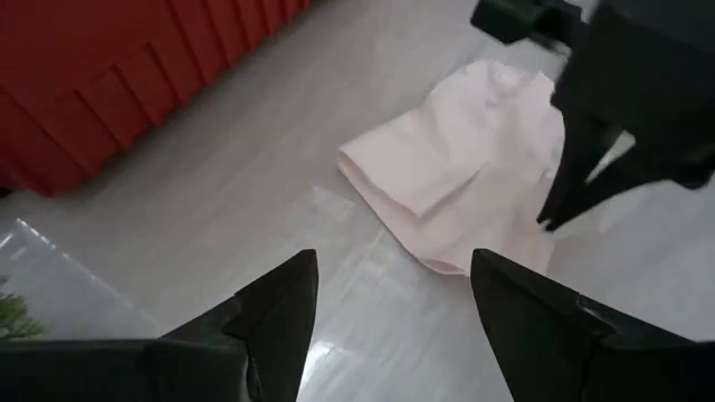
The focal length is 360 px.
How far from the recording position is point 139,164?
31.2 centimetres

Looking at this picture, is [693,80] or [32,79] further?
[32,79]

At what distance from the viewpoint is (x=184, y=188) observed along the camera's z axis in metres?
0.298

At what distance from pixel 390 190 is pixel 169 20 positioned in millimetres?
211

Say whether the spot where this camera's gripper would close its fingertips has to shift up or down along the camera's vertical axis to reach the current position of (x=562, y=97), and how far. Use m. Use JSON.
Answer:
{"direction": "up", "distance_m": 0.070}

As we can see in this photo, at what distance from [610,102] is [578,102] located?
1.4cm

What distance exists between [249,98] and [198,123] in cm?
5.5

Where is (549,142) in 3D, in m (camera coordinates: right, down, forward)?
(0.171, -0.057, 0.326)

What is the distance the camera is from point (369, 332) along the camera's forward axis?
0.233m

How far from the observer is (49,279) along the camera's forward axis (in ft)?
0.828

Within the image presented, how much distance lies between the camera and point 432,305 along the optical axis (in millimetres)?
243

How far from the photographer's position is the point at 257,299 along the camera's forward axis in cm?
7.2

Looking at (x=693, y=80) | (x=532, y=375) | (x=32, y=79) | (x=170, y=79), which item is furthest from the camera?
(x=170, y=79)

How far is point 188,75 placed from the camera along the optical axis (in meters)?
0.309

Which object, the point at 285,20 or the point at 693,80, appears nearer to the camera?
the point at 693,80

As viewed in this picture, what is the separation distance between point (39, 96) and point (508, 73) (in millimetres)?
396

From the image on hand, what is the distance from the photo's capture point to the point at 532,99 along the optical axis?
358 millimetres

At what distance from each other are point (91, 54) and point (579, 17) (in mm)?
283

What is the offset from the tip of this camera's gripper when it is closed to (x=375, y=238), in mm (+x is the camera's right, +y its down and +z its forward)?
(1, 6, 162)

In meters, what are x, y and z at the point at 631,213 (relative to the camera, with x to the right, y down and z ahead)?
(0.215, 0.007, 0.284)

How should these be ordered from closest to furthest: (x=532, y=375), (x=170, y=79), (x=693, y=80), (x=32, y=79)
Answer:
1. (x=532, y=375)
2. (x=693, y=80)
3. (x=32, y=79)
4. (x=170, y=79)

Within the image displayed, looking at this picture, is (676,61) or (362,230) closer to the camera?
(676,61)

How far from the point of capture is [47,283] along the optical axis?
0.251 metres

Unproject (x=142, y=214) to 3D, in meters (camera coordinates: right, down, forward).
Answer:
(-0.172, 0.008, 0.283)

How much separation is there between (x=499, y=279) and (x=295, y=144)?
26.5 cm

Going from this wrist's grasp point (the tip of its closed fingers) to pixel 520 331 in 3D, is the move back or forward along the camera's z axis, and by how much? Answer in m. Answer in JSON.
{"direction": "back", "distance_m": 0.030}

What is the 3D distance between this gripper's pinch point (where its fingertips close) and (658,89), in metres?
0.127
